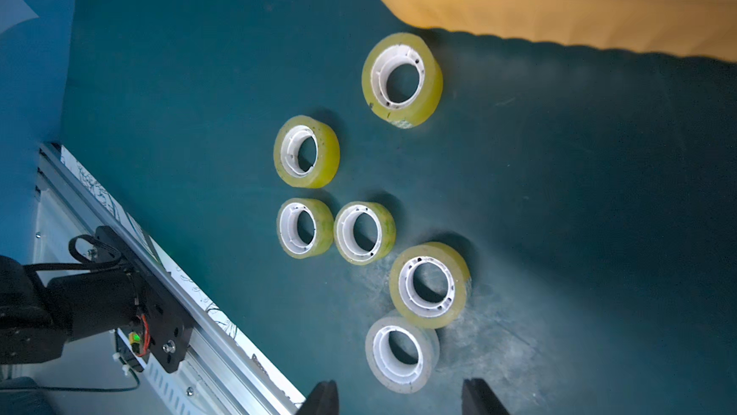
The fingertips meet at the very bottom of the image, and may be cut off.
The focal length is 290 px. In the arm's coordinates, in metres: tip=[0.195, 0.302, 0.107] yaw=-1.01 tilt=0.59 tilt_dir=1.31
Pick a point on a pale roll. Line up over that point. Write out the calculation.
Pale roll: at (402, 353)
Spot straight below the gripper: (456, 323)
Error right in the picture ~ -0.037 m
Error up in the picture ~ -0.025 m
Picture right, in the arm's axes = (cos(yaw), sin(yaw)) = (cos(-1.01), sin(-1.01)) = (0.532, -0.847)
Picture up, in the arm's axes = (-sin(yaw), cos(yaw)) = (0.847, 0.532)
Move = error right * picture right + error up * picture up = -0.037 * (0.532, -0.847) + (-0.025) * (0.847, 0.532) = (-0.041, 0.018) m
New position = tip + move = (0.195, 0.302) + (-0.041, 0.018) = (0.154, 0.320) m
Length of the move = sqrt((-0.041)**2 + 0.018**2) = 0.045 m
Already lined up (within 0.02 m)? 0.045 >= 0.02, so no
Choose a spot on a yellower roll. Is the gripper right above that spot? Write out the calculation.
Yellower roll: at (430, 285)
Spot straight below the gripper: (456, 323)
Error right in the picture ~ -0.018 m
Error up in the picture ~ 0.022 m
Picture right, in the arm's axes = (cos(yaw), sin(yaw)) = (cos(-1.01), sin(-1.01)) = (0.532, -0.847)
Picture up, in the arm's axes = (-sin(yaw), cos(yaw)) = (0.847, 0.532)
Move = error right * picture right + error up * picture up = -0.018 * (0.532, -0.847) + 0.022 * (0.847, 0.532) = (0.009, 0.027) m
New position = tip + move = (0.195, 0.302) + (0.009, 0.027) = (0.204, 0.329) m
Length of the move = sqrt(0.009**2 + 0.027**2) = 0.028 m
Lined up (within 0.02 m)? 0.028 >= 0.02, so no
